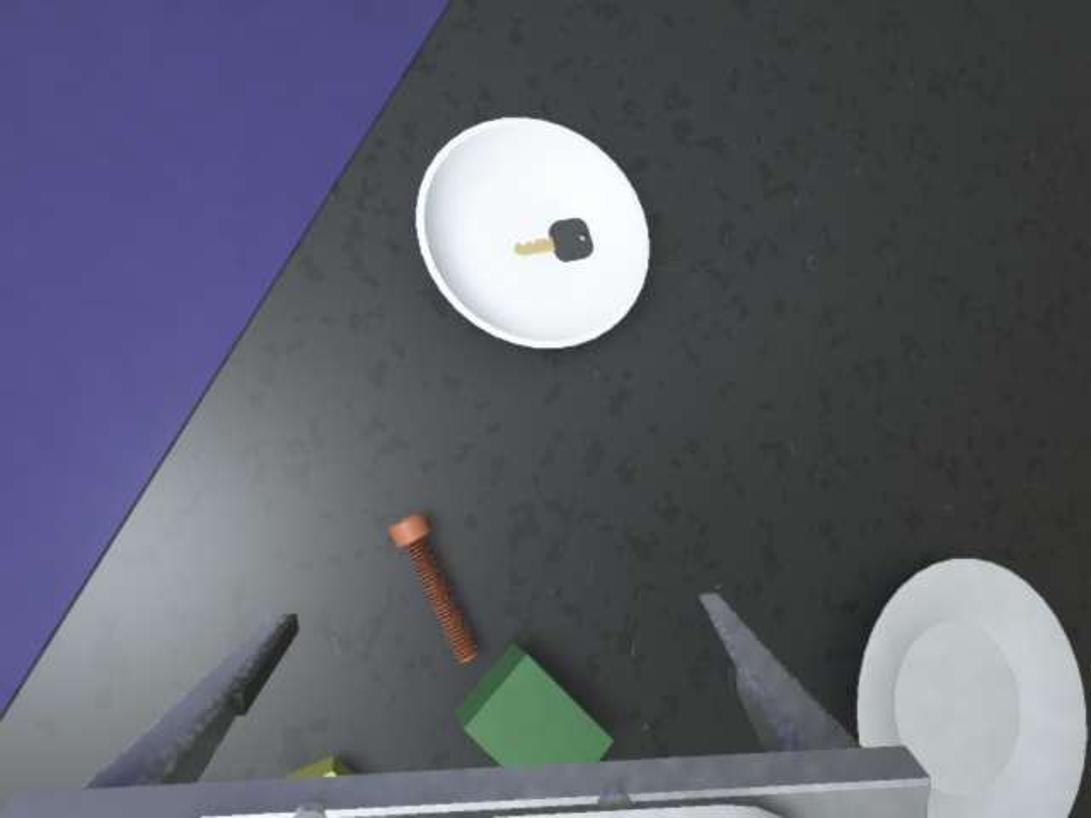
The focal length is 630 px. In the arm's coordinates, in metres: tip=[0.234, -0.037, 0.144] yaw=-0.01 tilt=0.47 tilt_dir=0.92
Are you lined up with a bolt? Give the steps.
Bolt: pixel (435, 583)
Going straight down, the gripper lands at: (419, 561)
Error right in the image ≈ 0.007 m
Error up in the image ≈ -0.009 m
Image right, in the arm's axes = (cos(yaw), sin(yaw)) = (cos(-0.01), sin(-0.01)) = (1.000, -0.010)
Image up, in the arm's axes = (-sin(yaw), cos(yaw)) = (0.010, 1.000)
Move = error right × image right + error up × image up = 0.007 × (1.000, -0.010) + (-0.009) × (0.010, 1.000) = (0.007, -0.009) m
New position = tip + move = (0.234, -0.037) + (0.007, -0.009) = (0.241, -0.046) m
Length of the move = √(0.007² + (-0.009)²) = 0.011 m
Lined up (within 0.02 m)? 0.011 < 0.02, so yes
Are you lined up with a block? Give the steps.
Block: pixel (529, 716)
Going straight down, the gripper lands at: (419, 561)
Error right in the image ≈ 0.043 m
Error up in the image ≈ -0.064 m
Image right, in the arm's axes = (cos(yaw), sin(yaw)) = (cos(-0.01), sin(-0.01)) = (1.000, -0.010)
Image up, in the arm's axes = (-sin(yaw), cos(yaw)) = (0.010, 1.000)
Move = error right × image right + error up × image up = 0.043 × (1.000, -0.010) + (-0.064) × (0.010, 1.000) = (0.042, -0.064) m
New position = tip + move = (0.234, -0.037) + (0.042, -0.064) = (0.276, -0.101) m
Length of the move = √(0.042² + (-0.064)²) = 0.077 m
Lined up (within 0.02 m)? 0.077 ≥ 0.02, so no
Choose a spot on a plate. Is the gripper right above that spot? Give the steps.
Plate: pixel (977, 692)
Going straight down, the gripper lands at: (419, 561)
Error right in the image ≈ 0.307 m
Error up in the image ≈ -0.093 m
Image right, in the arm's axes = (cos(yaw), sin(yaw)) = (cos(-0.01), sin(-0.01)) = (1.000, -0.010)
Image up, in the arm's axes = (-sin(yaw), cos(yaw)) = (0.010, 1.000)
Move = error right × image right + error up × image up = 0.307 × (1.000, -0.010) + (-0.093) × (0.010, 1.000) = (0.306, -0.096) m
New position = tip + move = (0.234, -0.037) + (0.306, -0.096) = (0.540, -0.133) m
Length of the move = √(0.306² + (-0.096)²) = 0.321 m
Lined up (within 0.02 m)? 0.321 ≥ 0.02, so no
